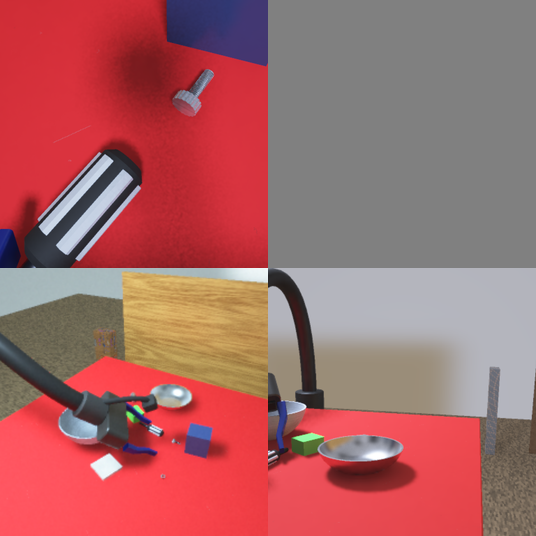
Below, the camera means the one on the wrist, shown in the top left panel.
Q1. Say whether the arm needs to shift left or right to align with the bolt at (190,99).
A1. To line up with the bolt at (190,99), the gripper must shift right.

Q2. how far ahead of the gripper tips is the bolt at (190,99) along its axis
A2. Along the tool axis, the bolt at (190,99) sits beyond the tool tip by 1.7 inches.

